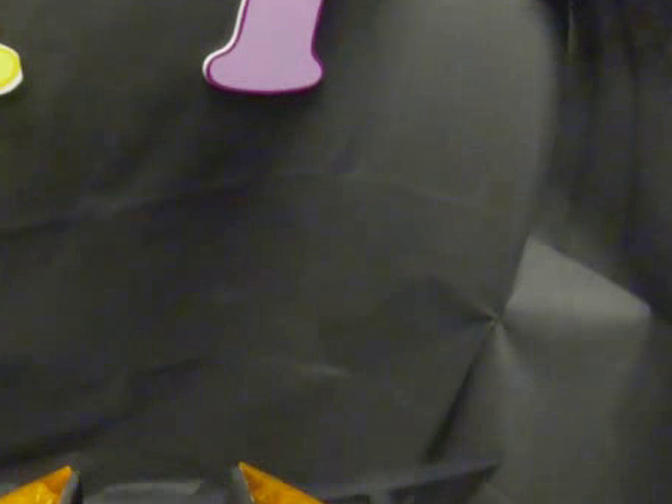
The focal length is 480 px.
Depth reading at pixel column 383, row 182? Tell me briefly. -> Estimated at 583 millimeters.
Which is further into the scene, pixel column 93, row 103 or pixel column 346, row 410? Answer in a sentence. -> Pixel column 346, row 410 is further away.
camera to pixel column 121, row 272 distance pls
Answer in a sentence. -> I'd estimate 505 millimeters.
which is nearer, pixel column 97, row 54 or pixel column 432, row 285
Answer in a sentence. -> Pretty sure it's pixel column 97, row 54.
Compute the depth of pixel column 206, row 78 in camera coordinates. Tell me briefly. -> 440 millimeters, roughly.
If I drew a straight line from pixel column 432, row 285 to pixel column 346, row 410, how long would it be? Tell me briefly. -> About 276 millimeters, straight-line.
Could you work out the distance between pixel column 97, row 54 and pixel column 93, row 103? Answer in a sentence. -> I'd say 57 millimeters.
